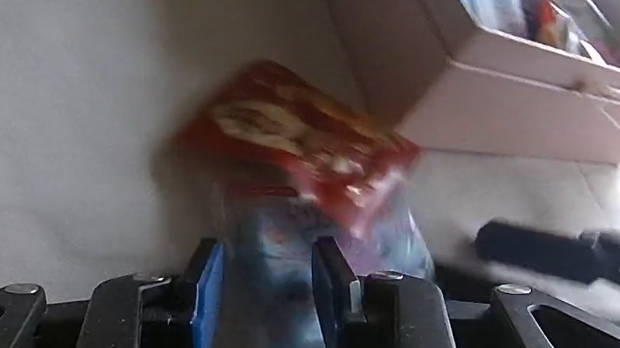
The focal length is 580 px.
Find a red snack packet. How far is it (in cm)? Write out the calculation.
Pixel: (341, 160)
Edge pixels: (214, 96), (387, 197)
Apparent span = sqrt((387 - 214)^2 + (197 - 96)^2) = 200 px
Actual span ≈ 7.1 cm
Depth = focal length * actual span / apparent span = 580 * 7.1 / 200 = 20.6 cm
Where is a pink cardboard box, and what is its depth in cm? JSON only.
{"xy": [457, 84], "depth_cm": 21.9}
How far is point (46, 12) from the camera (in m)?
0.215
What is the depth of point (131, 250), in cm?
16.8
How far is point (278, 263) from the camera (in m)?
0.151
